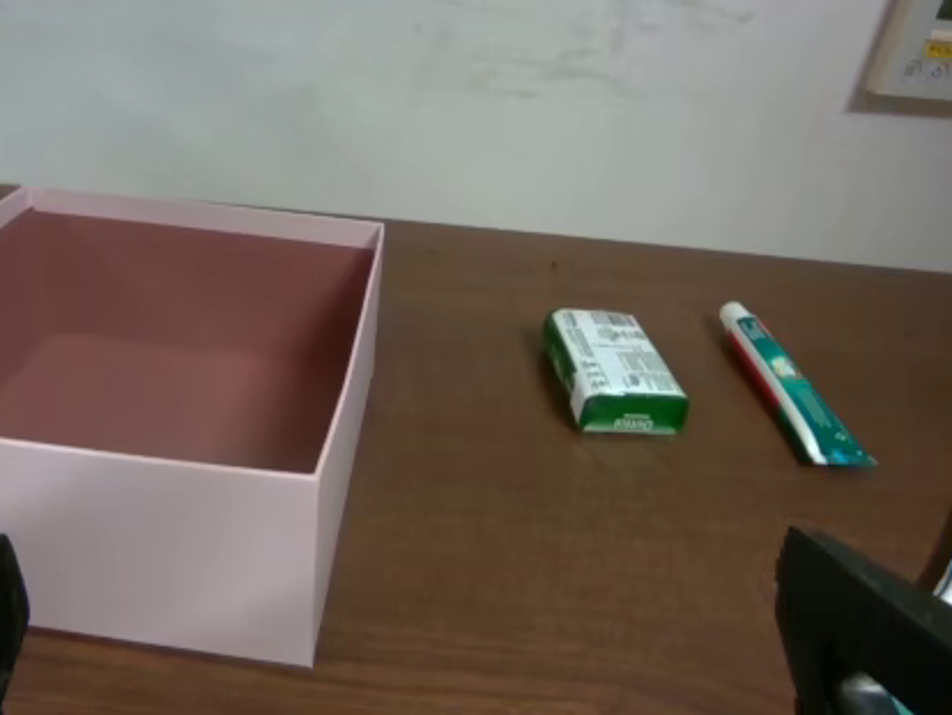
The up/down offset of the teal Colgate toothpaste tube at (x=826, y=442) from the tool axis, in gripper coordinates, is 156 mm down.
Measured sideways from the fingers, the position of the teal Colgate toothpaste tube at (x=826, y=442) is 231 mm right.
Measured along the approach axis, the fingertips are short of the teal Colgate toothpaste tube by 253 mm.
